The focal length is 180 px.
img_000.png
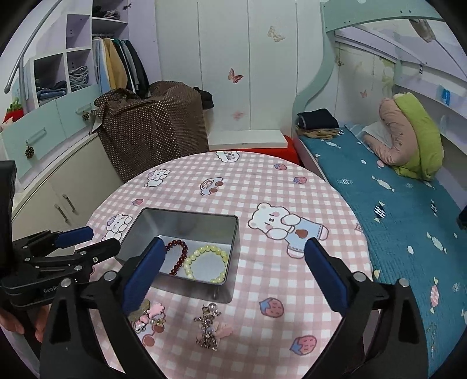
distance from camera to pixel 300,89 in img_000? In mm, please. 1273 mm
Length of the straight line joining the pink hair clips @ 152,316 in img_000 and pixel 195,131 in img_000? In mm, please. 1035 mm
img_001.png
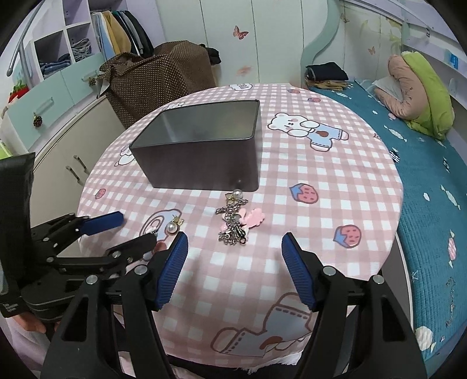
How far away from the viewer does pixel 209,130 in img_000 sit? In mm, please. 1549 mm
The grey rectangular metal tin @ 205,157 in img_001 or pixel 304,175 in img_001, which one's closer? the grey rectangular metal tin @ 205,157 in img_001
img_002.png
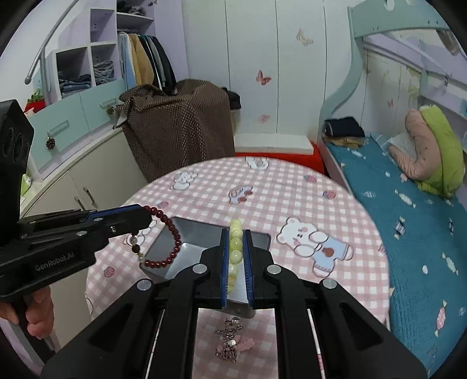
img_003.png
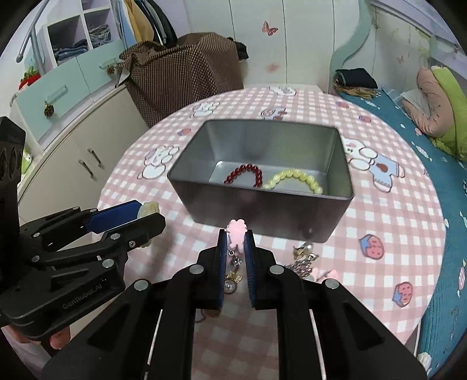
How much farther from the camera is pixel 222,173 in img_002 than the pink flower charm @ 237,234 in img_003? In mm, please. 330 mm
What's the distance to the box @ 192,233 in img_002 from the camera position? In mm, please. 260 mm
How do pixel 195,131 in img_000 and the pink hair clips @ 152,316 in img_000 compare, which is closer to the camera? the pink hair clips @ 152,316 in img_000
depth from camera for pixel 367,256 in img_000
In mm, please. 212 mm
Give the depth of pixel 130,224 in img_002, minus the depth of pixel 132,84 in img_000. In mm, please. -873 mm
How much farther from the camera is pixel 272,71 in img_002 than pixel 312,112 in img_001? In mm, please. 875 mm
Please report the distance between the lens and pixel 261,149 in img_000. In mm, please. 1308 mm
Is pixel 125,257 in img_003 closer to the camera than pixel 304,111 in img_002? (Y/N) Y
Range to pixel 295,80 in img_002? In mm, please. 1189 mm
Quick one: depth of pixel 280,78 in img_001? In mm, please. 1310 mm
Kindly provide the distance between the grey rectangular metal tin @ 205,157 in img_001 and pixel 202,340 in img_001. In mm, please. 163 mm
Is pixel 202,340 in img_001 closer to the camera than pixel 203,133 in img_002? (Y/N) Y
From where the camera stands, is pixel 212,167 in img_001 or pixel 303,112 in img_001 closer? pixel 212,167 in img_001
